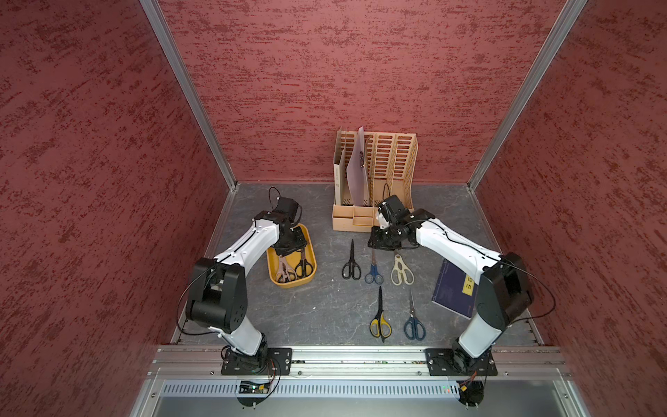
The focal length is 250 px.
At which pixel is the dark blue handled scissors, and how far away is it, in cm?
(413, 328), 81.4 cm
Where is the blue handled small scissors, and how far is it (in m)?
(374, 275), 0.933 m
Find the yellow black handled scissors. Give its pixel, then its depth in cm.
(379, 327), 81.4 cm
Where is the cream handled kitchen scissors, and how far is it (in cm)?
(401, 271), 93.3 cm
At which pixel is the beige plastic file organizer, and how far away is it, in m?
(357, 191), 1.070 m
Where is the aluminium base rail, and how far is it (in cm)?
(330, 366), 75.1 cm
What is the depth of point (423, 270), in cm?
95.2
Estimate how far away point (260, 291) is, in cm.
89.8
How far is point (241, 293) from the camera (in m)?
0.474
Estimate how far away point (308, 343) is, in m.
0.791
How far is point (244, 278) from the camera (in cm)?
48.0
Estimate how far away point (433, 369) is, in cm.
74.3
